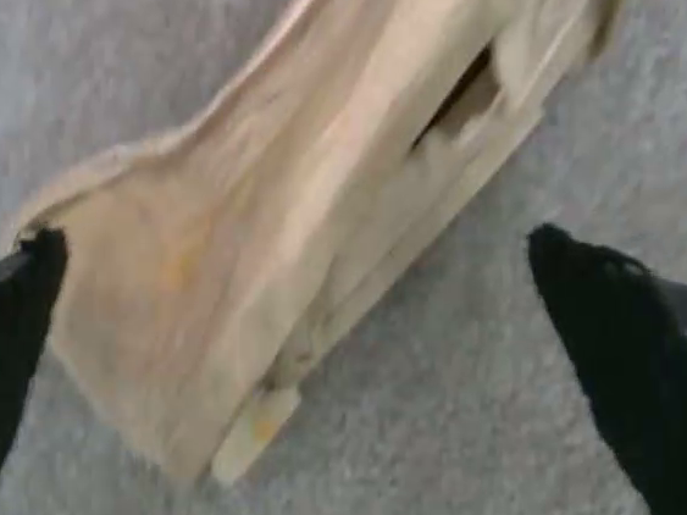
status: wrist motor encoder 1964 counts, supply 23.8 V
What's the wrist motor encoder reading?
The wrist motor encoder reads 1964 counts.
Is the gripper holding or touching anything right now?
Doesn't appear to be holding anything
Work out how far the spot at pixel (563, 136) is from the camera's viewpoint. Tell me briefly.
18 cm or so.
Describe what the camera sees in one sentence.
A creased, tan, flattened object with a few yellowish spots lies diagonally on a speckled grey surface, with black gripper fingers at the left and right edges.
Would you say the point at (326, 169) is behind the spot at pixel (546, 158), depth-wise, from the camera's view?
no
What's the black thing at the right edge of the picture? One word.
Gripper
